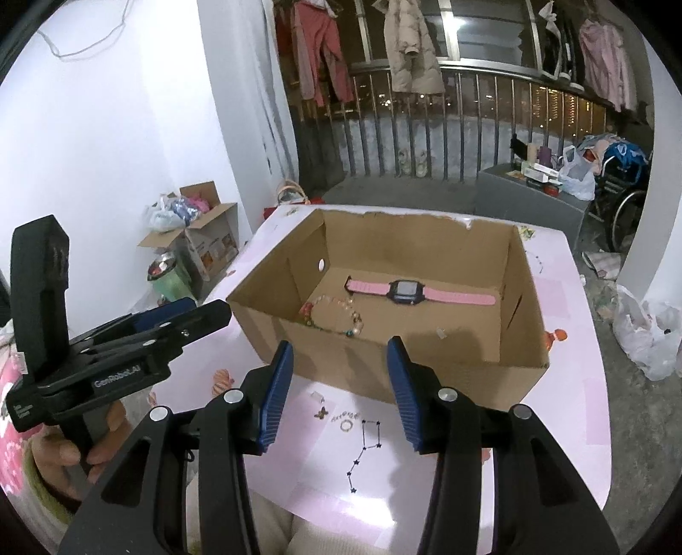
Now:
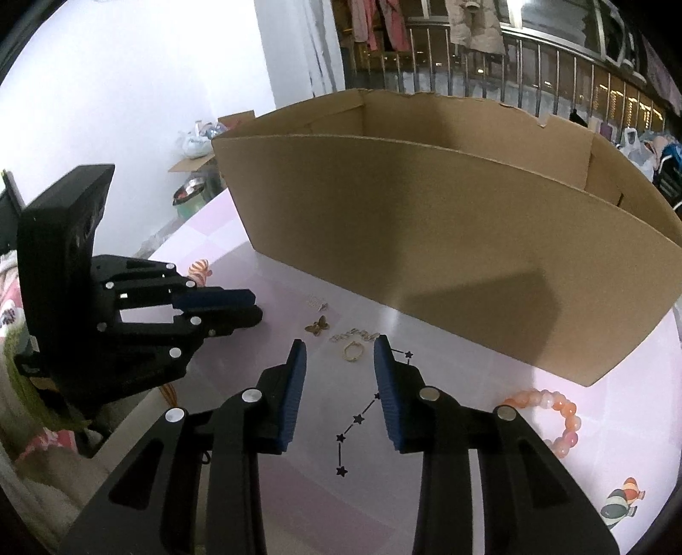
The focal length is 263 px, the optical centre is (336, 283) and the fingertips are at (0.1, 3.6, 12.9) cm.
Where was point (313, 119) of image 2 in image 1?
[290, 254]
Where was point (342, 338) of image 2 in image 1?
[338, 418]
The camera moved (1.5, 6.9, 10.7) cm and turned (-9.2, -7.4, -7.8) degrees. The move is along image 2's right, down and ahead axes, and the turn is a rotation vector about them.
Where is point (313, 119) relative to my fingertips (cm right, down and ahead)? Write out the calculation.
Match in image 1: (290, 254)
Lens distortion: too large to triangulate
Depth ≈ 23.3 cm
Right of the camera ≈ -2.4 cm
Down from the camera ≈ -16.9 cm
From the fingertips = (right, down, depth) - fingertips = (-2.4, -16.9, 23.3) - (0.1, 3.6, 12.9) = (-2.5, -20.5, 10.4) cm
Would closing now pinch that exact spot? no
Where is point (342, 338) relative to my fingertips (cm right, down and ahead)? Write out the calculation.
Match in image 1: (338, 418)
Lens distortion: too large to triangulate
Depth ≈ 17.0 cm
Right of the camera = (x - centre x) × depth / focal length = (342 - 336) × 17.0 / 263 = 0.4 cm
Down from the camera = (y - centre y) × depth / focal length = (338 - 283) × 17.0 / 263 = 3.6 cm
From the fingertips = (right, down, depth) - fingertips = (0.4, 3.6, 17.0) - (0.1, 3.6, 12.9) = (0.3, 0.0, 4.1) cm
Would closing now pinch that exact spot? no
